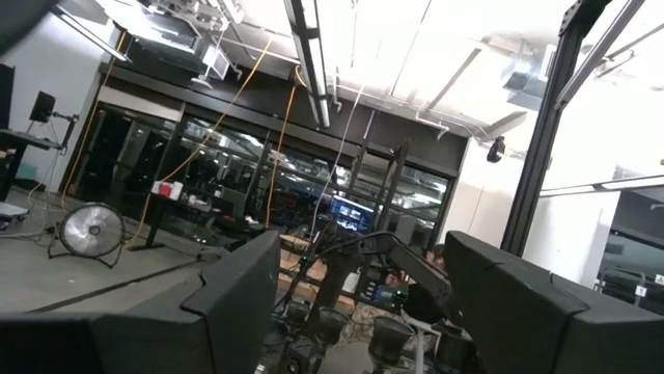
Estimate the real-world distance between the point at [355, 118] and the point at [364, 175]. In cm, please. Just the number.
67.9
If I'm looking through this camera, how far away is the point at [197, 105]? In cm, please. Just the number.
417.7
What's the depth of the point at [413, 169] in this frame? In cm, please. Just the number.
370.6
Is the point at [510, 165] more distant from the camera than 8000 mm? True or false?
False.
